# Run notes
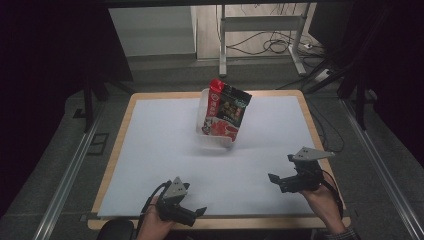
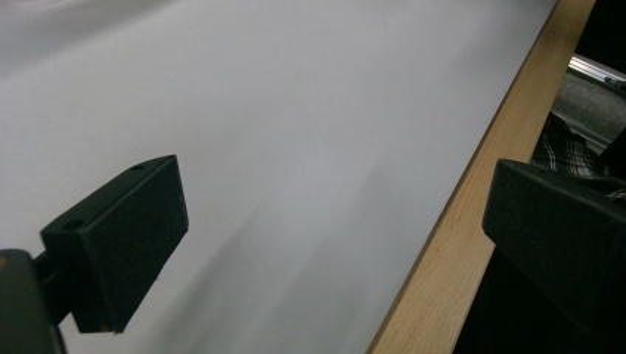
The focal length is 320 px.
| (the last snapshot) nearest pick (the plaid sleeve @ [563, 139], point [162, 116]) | Point [162, 116]. |
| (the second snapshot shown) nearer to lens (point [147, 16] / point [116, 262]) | Point [116, 262]. |
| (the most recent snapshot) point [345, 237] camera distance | 13 cm. |
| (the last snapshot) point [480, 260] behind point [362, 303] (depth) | 2 cm. |
